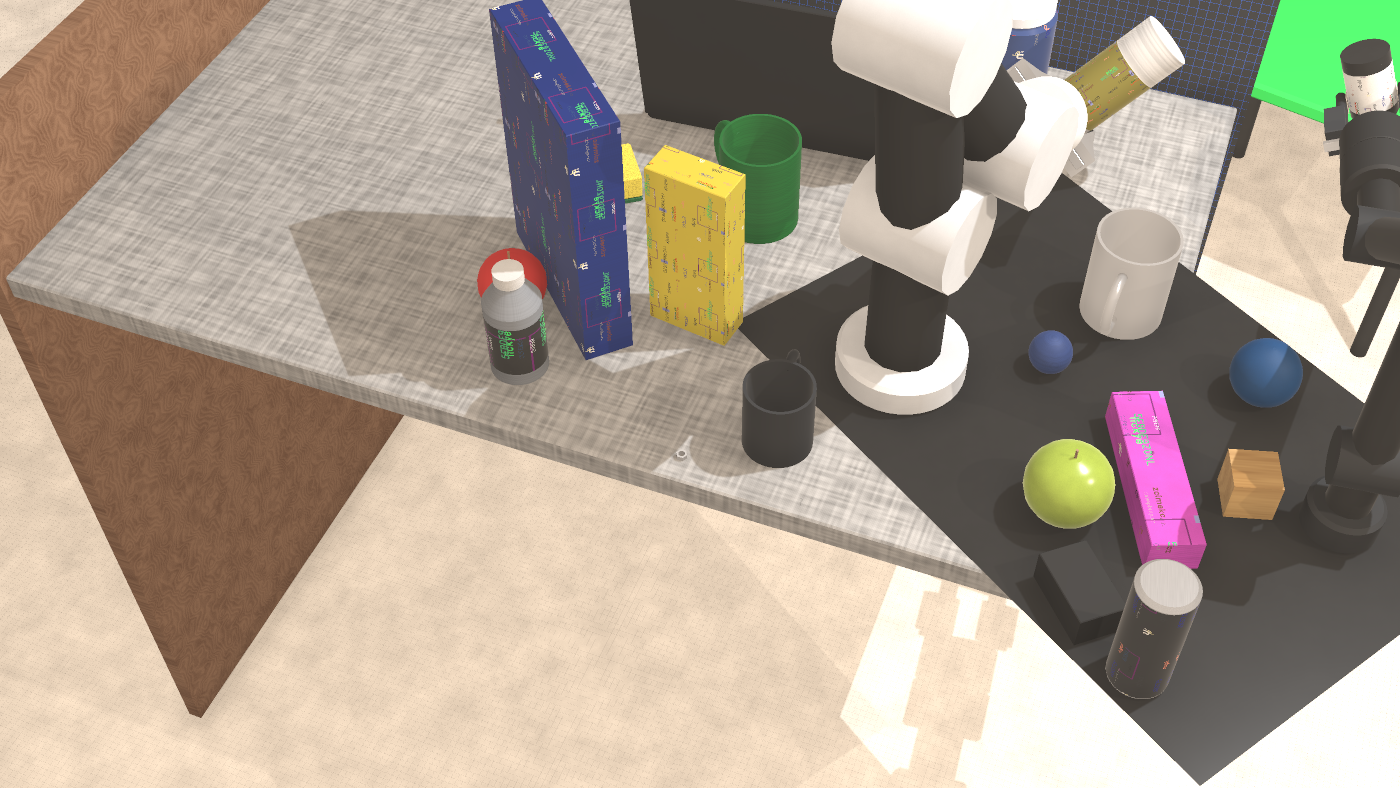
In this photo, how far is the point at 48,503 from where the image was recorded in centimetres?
262.5

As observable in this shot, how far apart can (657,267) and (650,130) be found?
1.020 feet

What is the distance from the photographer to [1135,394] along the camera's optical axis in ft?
5.030

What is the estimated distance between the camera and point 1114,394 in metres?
1.533

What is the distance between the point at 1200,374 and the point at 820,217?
431 millimetres

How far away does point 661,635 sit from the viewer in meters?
2.449

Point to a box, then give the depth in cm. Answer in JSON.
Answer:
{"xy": [1154, 478], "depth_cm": 146.6}

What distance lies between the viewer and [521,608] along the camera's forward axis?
2483 mm

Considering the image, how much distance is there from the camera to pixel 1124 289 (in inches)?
62.32

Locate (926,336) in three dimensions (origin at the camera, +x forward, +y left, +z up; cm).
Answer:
(152.6, -21.3, 5.4)

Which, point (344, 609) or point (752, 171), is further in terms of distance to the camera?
point (344, 609)

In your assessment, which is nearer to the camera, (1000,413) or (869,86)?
(1000,413)

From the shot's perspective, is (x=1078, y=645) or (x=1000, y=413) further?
(x=1000, y=413)

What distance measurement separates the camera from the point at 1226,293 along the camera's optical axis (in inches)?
114.97

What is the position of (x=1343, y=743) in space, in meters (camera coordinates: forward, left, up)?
(2.320, -0.919, -0.499)

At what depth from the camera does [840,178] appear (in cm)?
179.8

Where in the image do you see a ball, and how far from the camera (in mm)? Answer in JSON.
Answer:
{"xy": [1050, 352], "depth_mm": 1571}

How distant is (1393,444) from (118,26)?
1355 millimetres

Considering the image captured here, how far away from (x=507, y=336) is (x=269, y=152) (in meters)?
0.472
